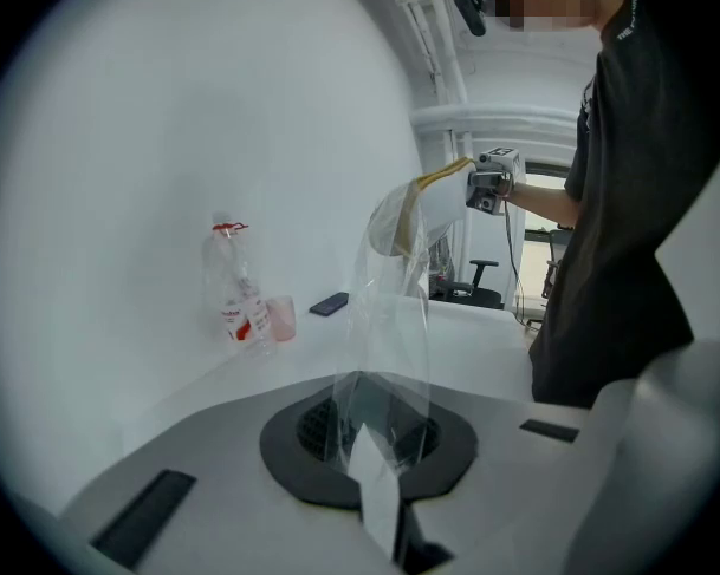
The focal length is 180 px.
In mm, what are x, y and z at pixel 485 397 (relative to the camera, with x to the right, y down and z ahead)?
(202, 179, 227)

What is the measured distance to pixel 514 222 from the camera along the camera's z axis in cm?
151.2

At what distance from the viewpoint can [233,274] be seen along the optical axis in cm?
31.1

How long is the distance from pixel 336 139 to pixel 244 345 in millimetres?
710

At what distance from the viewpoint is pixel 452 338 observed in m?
0.382

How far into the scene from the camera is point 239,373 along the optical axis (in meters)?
0.314

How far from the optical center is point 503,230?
158.7 centimetres

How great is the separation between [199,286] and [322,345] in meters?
0.291

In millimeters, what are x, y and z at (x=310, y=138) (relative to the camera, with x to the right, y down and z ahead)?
(-153, -457, 443)

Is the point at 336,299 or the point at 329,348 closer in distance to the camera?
the point at 329,348

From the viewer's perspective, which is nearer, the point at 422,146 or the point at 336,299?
the point at 336,299

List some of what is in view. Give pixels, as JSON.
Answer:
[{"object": "clear plastic bag", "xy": [389, 327]}]

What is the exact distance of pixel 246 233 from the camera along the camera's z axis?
0.348m

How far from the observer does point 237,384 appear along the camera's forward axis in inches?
11.37

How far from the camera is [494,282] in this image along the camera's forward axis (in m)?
1.785

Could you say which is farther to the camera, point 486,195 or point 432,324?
point 432,324

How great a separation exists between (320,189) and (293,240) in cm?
20.3

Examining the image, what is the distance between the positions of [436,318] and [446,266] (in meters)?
1.098
